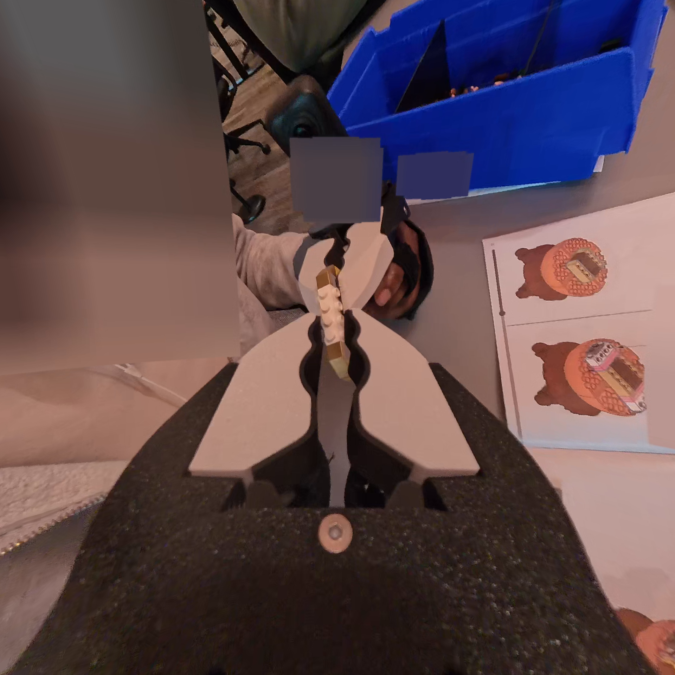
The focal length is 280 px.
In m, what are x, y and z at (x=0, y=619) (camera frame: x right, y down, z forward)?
(-0.185, 0.155, 0.156)

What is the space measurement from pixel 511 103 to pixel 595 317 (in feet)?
0.575

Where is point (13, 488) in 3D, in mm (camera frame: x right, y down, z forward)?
(-177, 83, 155)

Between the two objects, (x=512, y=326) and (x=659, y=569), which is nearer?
(x=659, y=569)

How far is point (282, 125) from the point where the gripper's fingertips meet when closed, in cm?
15.2

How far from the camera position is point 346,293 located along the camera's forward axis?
0.151 m

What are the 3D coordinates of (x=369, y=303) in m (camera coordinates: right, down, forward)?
(0.025, -0.026, 0.219)

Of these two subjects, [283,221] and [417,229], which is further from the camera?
[283,221]

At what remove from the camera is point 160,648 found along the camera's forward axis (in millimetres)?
38

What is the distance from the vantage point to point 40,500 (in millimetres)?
161

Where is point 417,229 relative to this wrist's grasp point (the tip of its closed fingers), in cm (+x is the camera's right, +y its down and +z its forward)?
(6.9, -8.2, 9.7)

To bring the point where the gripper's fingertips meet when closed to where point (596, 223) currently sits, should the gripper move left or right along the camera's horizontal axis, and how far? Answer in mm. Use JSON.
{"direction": "right", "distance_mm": 222}

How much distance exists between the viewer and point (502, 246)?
274 millimetres

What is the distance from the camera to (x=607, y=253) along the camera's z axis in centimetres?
22.8

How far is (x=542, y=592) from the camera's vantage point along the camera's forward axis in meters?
0.043

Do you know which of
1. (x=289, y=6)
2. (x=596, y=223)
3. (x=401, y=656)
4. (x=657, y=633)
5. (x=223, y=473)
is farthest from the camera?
(x=289, y=6)

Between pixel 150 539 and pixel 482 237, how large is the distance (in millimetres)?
329

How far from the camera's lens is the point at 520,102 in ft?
0.697

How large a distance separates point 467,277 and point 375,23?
583 mm

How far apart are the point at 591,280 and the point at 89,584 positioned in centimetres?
31.6

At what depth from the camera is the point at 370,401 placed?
0.080 metres

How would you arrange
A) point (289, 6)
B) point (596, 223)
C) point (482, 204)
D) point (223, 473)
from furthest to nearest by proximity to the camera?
point (289, 6)
point (482, 204)
point (596, 223)
point (223, 473)

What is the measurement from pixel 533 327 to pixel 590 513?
0.432 ft

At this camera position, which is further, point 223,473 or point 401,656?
point 223,473

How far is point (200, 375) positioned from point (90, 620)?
0.802 ft

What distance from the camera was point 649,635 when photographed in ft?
0.494

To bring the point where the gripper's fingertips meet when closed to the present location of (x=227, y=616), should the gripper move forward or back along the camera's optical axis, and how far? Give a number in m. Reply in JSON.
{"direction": "back", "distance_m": 0.103}
